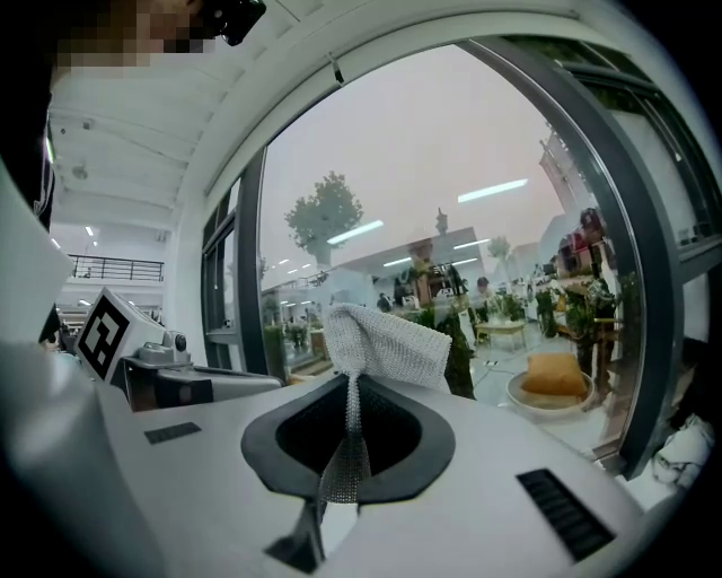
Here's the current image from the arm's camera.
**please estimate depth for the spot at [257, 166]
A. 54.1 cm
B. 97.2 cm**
B. 97.2 cm

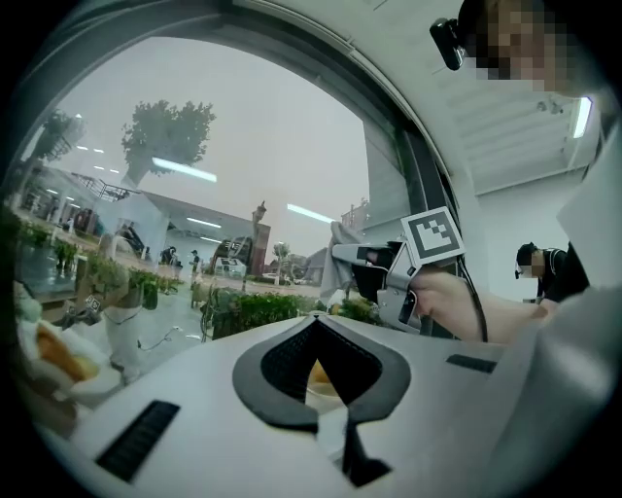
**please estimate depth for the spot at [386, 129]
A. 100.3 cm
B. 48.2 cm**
A. 100.3 cm

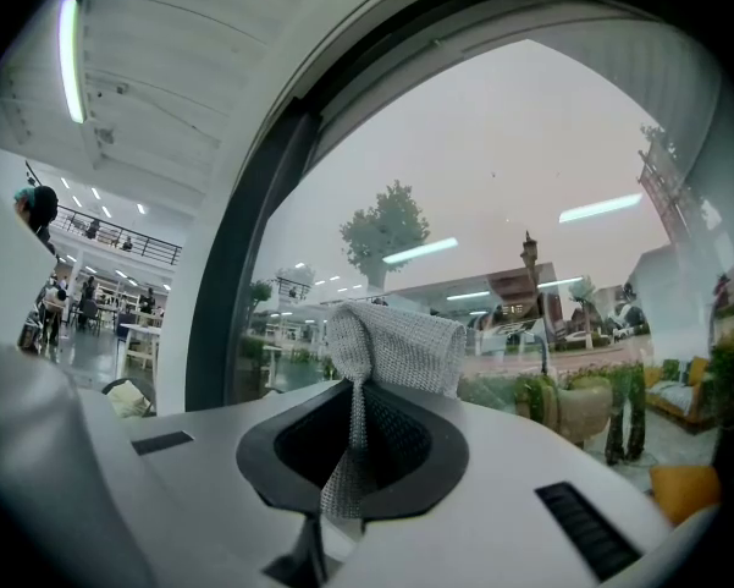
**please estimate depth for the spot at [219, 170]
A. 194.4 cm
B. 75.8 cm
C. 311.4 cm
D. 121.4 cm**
D. 121.4 cm

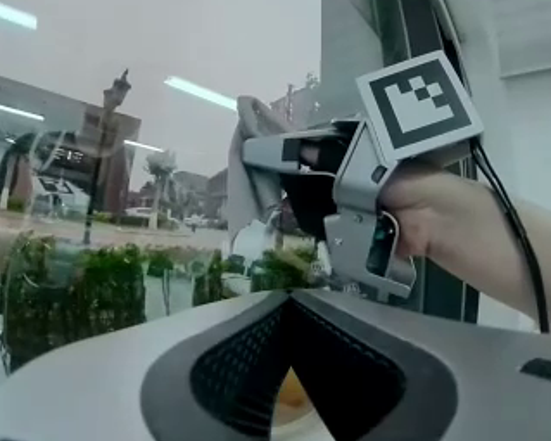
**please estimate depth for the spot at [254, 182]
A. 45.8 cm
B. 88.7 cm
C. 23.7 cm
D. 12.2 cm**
C. 23.7 cm

